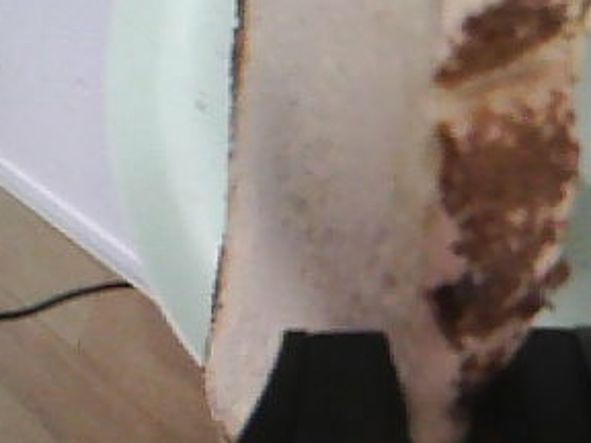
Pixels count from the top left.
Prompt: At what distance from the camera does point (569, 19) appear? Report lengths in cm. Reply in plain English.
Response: Point (569, 19) appears at a camera distance of 9.1cm.

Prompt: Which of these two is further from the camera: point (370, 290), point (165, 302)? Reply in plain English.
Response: From the camera's viewpoint, the farther of point (370, 290) and point (165, 302) is point (165, 302).

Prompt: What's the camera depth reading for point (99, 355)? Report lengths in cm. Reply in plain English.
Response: The estimated depth of point (99, 355) from the camera is 154.3cm.

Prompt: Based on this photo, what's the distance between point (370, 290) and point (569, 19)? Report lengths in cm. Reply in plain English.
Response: The vector from point (370, 290) to point (569, 19) has a length of 3.8cm.

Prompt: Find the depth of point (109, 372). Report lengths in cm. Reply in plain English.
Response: In this image, the depth of point (109, 372) is roughly 153.5cm.

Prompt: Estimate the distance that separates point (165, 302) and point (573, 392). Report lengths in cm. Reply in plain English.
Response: In the real scene, point (165, 302) and point (573, 392) are separated by 21.1cm, point to point.

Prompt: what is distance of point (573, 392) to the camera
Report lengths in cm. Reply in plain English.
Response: The camera sees point (573, 392) at a depth of 9.9cm.

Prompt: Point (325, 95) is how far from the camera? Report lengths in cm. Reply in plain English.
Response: The camera is separated from point (325, 95) by 12.3cm.

